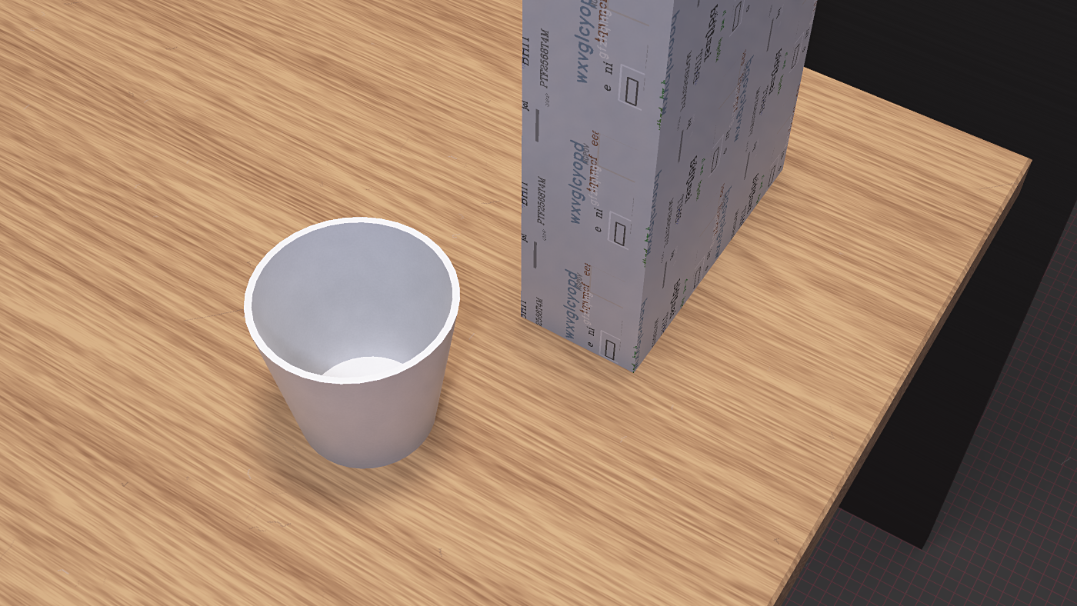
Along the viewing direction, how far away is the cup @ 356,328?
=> Roughly 0.657 metres from the viewpoint.
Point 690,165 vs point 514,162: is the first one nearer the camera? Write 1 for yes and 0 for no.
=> 1
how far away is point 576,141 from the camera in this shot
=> 0.580 metres from the camera.
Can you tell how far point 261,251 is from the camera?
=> Looks like 0.714 metres.
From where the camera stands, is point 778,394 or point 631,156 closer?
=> That would be point 631,156.
